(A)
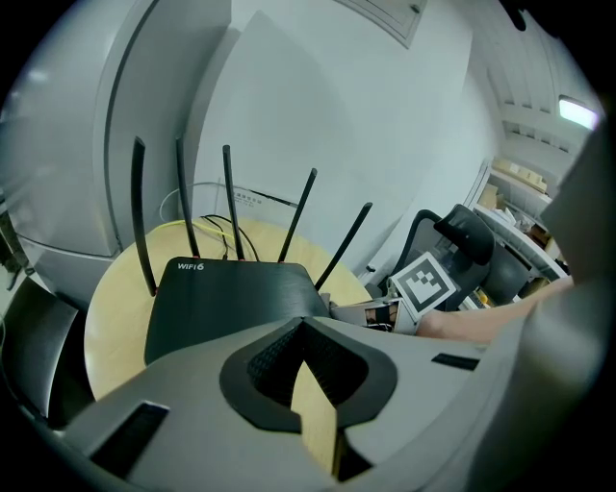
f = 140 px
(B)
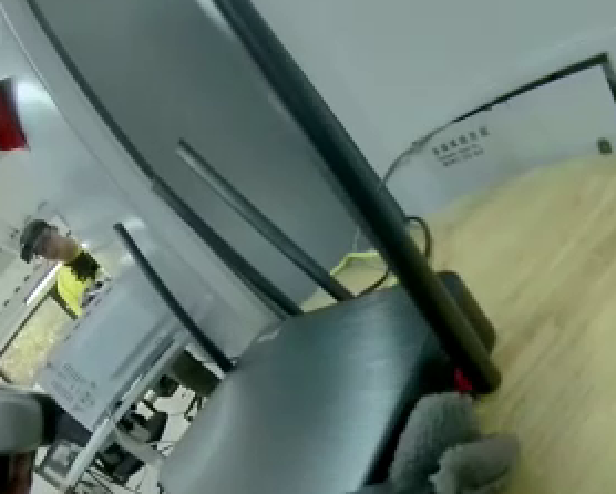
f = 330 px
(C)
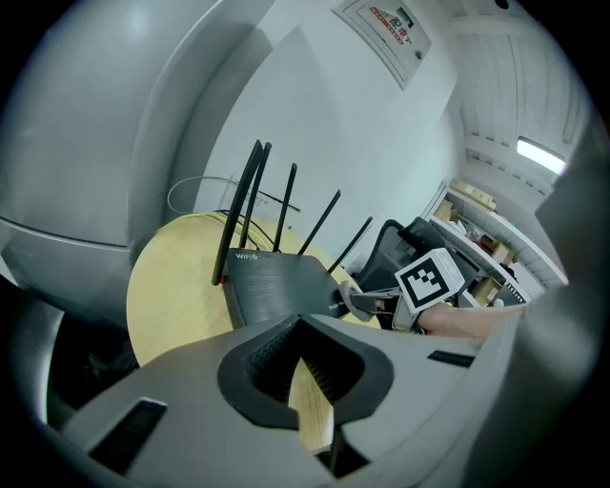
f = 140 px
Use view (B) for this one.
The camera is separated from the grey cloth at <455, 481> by 8.4 cm.
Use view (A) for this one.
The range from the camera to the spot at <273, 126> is 37.0 cm.
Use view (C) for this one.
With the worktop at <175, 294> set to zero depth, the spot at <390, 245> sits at 67.6 cm.
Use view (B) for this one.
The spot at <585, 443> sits 7.6 cm from the camera.
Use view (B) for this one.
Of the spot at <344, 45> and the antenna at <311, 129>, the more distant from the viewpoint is the spot at <344, 45>.
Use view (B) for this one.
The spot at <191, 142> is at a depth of 58.3 cm.
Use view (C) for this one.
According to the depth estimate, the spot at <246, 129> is 38.0 cm from the camera.
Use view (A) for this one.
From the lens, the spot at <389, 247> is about 85.0 cm away.
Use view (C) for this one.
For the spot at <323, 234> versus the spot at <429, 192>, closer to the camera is the spot at <323, 234>.
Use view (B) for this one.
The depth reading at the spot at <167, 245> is 52.2 cm.
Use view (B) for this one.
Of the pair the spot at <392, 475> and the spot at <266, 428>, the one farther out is the spot at <266, 428>.
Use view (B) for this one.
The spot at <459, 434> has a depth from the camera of 10.0 cm.
